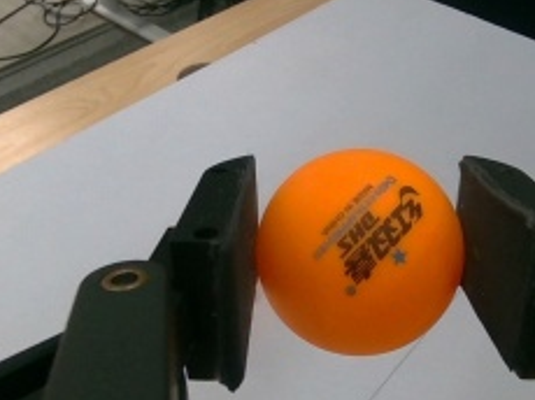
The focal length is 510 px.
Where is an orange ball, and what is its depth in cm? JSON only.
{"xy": [361, 231], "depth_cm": 10.0}
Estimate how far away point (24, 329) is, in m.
0.28
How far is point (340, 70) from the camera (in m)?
0.46
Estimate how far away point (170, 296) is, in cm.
7.6
